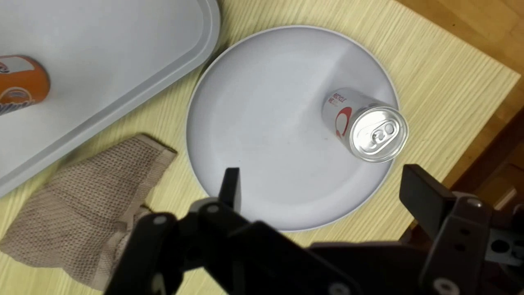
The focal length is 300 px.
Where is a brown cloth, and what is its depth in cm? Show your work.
Pixel: (71, 226)
Edges: (51, 267), (124, 140)
Size in the image = √((124 - 51)² + (267 - 140)²) = 146 px
True size ≈ 18.4 cm
Depth = focal length · true size / size in the image = 300 · 18.4 / 146 = 37.8 cm
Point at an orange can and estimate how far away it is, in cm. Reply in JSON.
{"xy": [24, 78], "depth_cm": 31.0}
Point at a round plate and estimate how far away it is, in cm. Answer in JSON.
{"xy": [257, 130], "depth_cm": 37.6}
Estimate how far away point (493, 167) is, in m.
1.143
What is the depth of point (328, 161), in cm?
39.4
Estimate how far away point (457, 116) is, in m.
0.384
